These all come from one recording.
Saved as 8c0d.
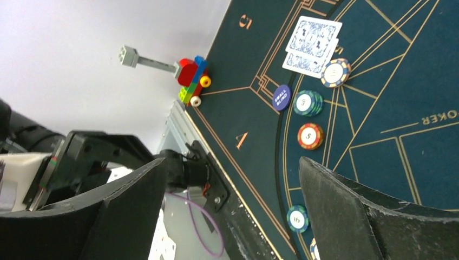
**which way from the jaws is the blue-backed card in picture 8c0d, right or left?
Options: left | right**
right

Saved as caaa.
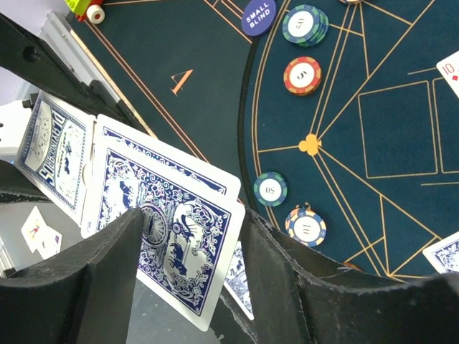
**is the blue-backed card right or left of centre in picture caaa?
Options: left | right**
left

